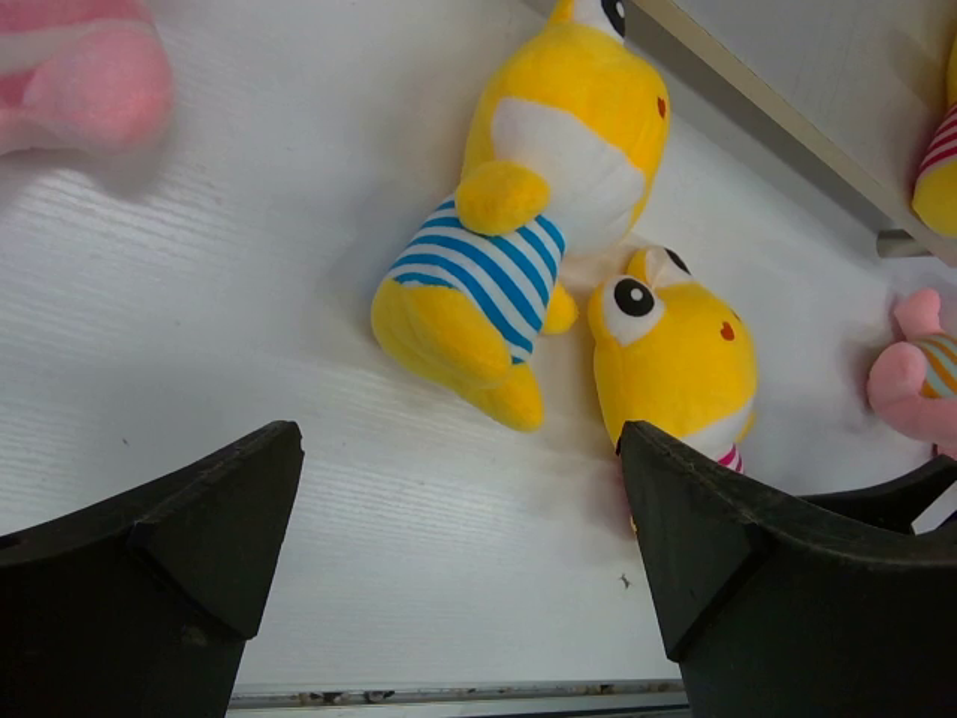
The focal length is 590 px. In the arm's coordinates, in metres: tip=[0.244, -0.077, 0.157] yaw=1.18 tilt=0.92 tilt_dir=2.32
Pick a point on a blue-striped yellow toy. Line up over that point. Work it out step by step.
Blue-striped yellow toy: at (570, 123)
Where the gripper would land: (320, 378)
Gap right in the picture ≈ 0.082 m
Gap up in the picture ≈ 0.106 m
Picture right, in the arm's axes = (cos(yaw), sin(yaw)) = (cos(1.18), sin(1.18)) = (0.381, 0.925)
Picture up, in the arm's axes = (-sin(yaw), cos(yaw)) = (-0.925, 0.381)
Move = gap right * picture right + gap up * picture up = 0.082 * (0.381, 0.925) + 0.106 * (-0.925, 0.381) = (-0.067, 0.116) m
New position = tip + move = (0.244, -0.077) + (-0.067, 0.116) = (0.177, 0.039) m
Distance to move = sqrt((-0.067)^2 + 0.116^2) = 0.134 m
Lined up already (within 0.02 m)? 0.134 >= 0.02, so no
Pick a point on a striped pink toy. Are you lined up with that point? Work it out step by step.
Striped pink toy: at (84, 66)
Where the gripper would land: (320, 378)
Gap right in the picture ≈ -0.082 m
Gap up in the picture ≈ 0.102 m
Picture right, in the arm's axes = (cos(yaw), sin(yaw)) = (cos(1.18), sin(1.18)) = (0.381, 0.925)
Picture up, in the arm's axes = (-sin(yaw), cos(yaw)) = (-0.925, 0.381)
Move = gap right * picture right + gap up * picture up = -0.082 * (0.381, 0.925) + 0.102 * (-0.925, 0.381) = (-0.126, -0.037) m
New position = tip + move = (0.244, -0.077) + (-0.126, -0.037) = (0.118, -0.114) m
Distance to move = sqrt((-0.126)^2 + (-0.037)^2) = 0.131 m
Lined up (within 0.02 m)? 0.131 >= 0.02, so no
